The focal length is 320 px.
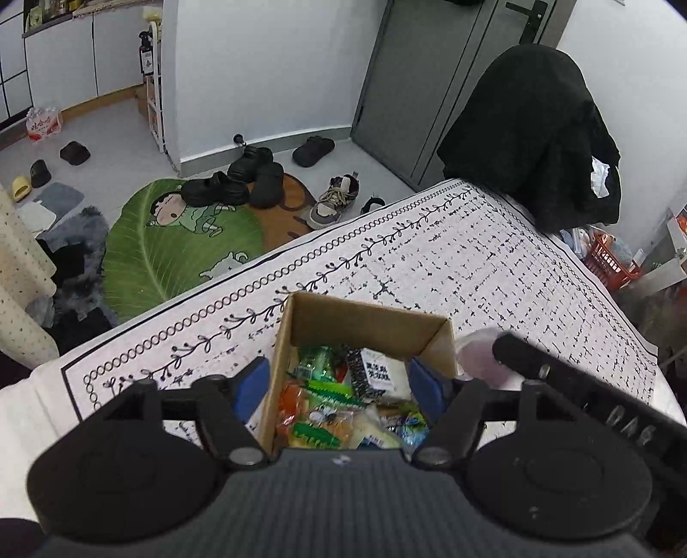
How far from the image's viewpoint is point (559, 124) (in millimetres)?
438

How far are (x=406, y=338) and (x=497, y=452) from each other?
0.844 ft

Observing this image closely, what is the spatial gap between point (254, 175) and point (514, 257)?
98.4cm

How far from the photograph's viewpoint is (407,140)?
1.331m

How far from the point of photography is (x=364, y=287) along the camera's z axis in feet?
1.351

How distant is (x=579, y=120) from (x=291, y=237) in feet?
2.975

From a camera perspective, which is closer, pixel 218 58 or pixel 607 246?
pixel 607 246

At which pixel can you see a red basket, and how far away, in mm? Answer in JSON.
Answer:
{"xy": [610, 258], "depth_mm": 523}

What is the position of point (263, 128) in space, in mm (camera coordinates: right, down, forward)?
(-333, -680, 1238)

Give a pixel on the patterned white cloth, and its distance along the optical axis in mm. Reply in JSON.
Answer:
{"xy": [430, 266], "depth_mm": 458}

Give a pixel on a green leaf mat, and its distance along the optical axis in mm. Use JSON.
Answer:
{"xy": [172, 249], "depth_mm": 918}

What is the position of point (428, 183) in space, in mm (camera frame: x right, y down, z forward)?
(396, -463, 1348)

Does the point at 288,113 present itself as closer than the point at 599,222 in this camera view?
No

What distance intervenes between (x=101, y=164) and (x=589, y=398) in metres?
1.702

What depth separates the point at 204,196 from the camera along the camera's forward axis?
1027mm

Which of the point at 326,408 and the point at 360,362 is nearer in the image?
the point at 326,408

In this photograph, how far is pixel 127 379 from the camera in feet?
0.888

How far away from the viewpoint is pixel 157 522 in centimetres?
3.6

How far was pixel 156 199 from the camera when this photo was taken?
1034 millimetres

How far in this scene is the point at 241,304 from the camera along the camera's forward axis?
35.7cm

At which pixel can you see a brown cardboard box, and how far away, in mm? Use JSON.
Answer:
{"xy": [365, 320], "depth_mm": 294}
